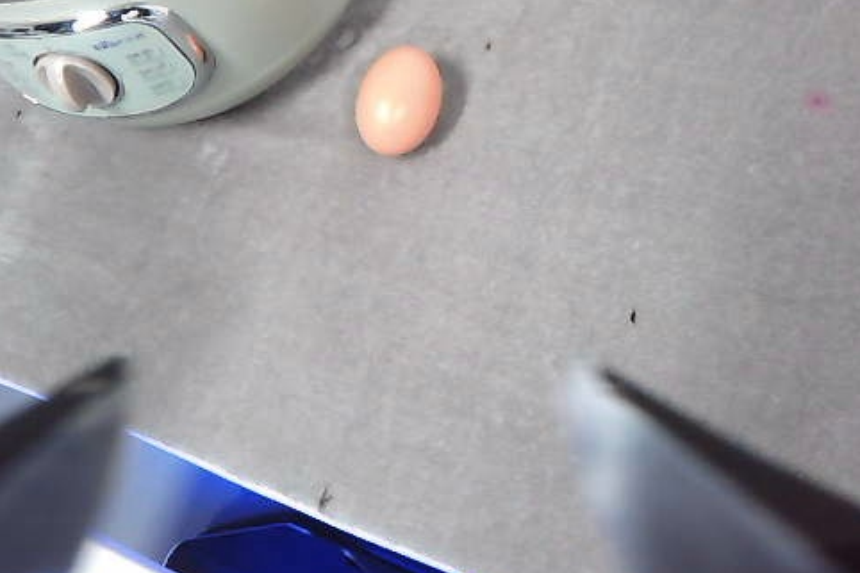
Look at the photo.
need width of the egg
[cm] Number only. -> 4.2
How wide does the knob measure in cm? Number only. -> 3.6
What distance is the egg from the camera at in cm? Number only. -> 39.5
